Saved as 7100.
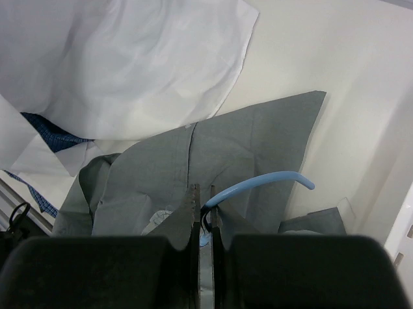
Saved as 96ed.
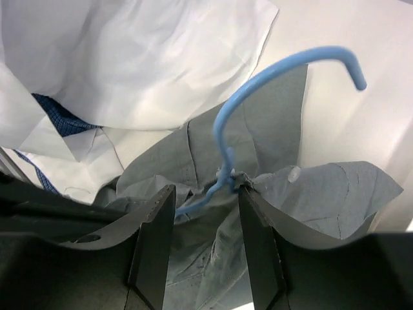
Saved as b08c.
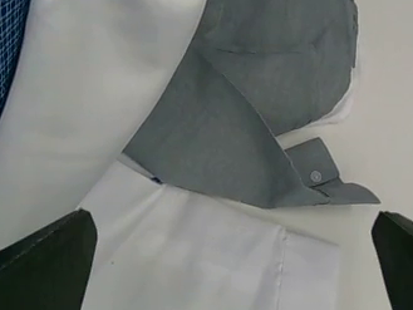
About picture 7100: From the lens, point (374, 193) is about 400 mm away.
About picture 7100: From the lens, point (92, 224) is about 463 mm away.
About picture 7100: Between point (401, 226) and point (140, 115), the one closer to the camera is point (401, 226).
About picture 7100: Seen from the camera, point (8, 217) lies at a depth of 552 mm.
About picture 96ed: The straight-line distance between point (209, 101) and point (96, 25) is 282 mm.
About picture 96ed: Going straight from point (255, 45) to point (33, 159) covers 514 mm.
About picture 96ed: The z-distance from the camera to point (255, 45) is 482 mm.
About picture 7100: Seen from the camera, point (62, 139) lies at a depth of 532 mm.
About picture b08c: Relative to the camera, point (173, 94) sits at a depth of 459 mm.
